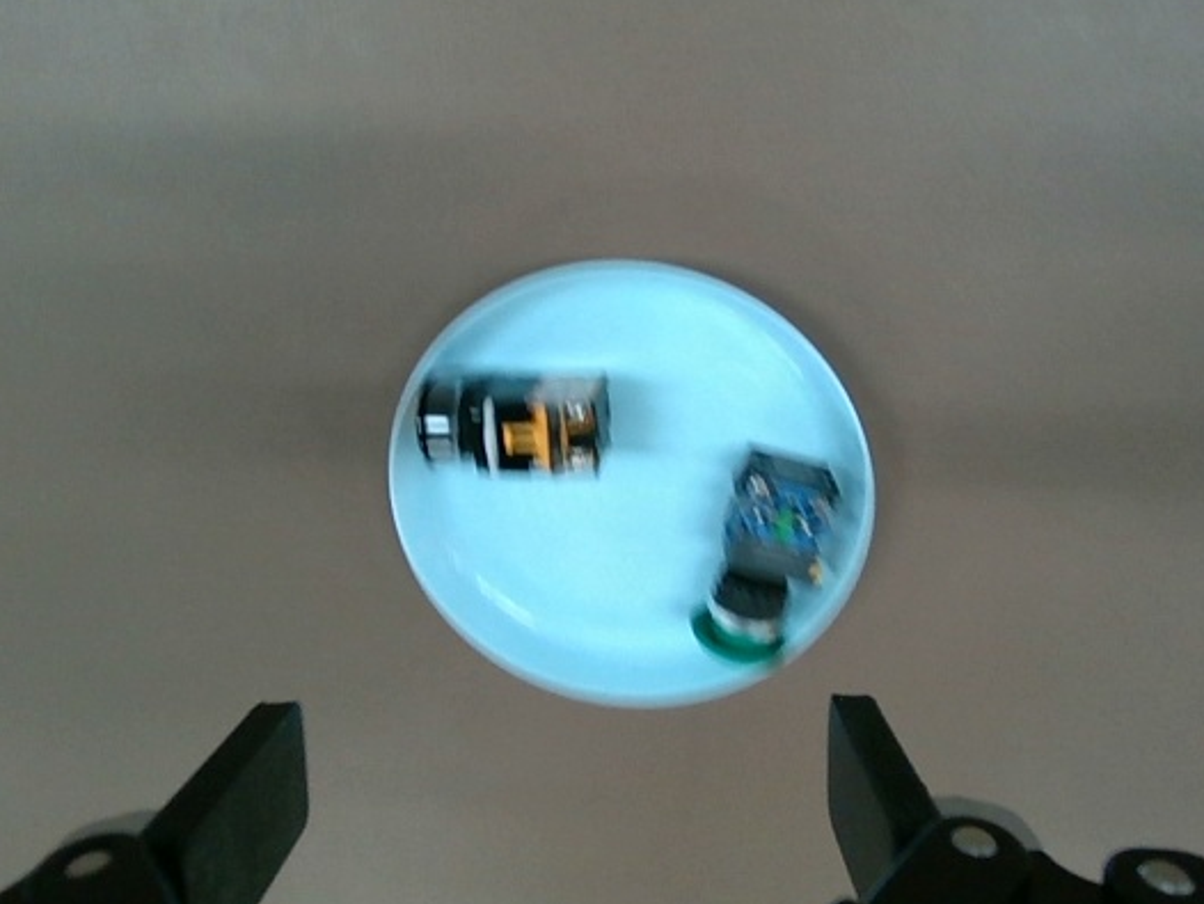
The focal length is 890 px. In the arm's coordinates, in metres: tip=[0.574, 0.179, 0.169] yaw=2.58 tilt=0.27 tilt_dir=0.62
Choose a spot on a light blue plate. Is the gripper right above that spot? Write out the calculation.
Light blue plate: pixel (571, 575)
Going straight down, the gripper lands at: (648, 386)
Error right in the image ≈ -0.032 m
Error up in the image ≈ -0.082 m
Image right, in the arm's axes = (cos(yaw), sin(yaw)) = (cos(2.58), sin(2.58)) = (-0.846, 0.533)
Image up, in the arm's axes = (-sin(yaw), cos(yaw)) = (-0.533, -0.846)
Move = error right × image right + error up × image up = -0.032 × (-0.846, 0.533) + (-0.082) × (-0.533, -0.846) = (0.071, 0.052) m
Target = tip + move = (0.574, 0.179) + (0.071, 0.052) = (0.645, 0.231) m
Length of the move = √(0.071² + 0.052²) = 0.088 m
Lined up (within 0.02 m)? 0.088 ≥ 0.02, so no
